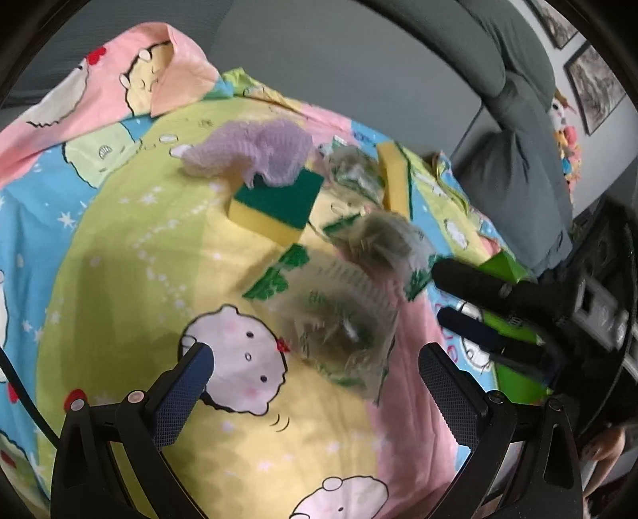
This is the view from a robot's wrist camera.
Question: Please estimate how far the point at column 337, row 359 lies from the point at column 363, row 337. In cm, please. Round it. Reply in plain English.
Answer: ~2 centimeters

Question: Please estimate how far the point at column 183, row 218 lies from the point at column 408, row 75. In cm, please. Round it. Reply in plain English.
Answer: ~60 centimeters

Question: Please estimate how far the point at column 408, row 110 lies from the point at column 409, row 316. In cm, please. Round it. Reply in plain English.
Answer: ~55 centimeters

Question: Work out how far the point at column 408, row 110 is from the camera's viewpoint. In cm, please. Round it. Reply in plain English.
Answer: Looks like 50 centimeters.

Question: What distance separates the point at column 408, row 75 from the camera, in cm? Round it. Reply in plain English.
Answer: Looks like 42 centimeters.

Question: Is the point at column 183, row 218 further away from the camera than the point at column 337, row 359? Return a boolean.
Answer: True

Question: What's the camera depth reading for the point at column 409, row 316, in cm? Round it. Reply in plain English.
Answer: About 23 centimeters from the camera.

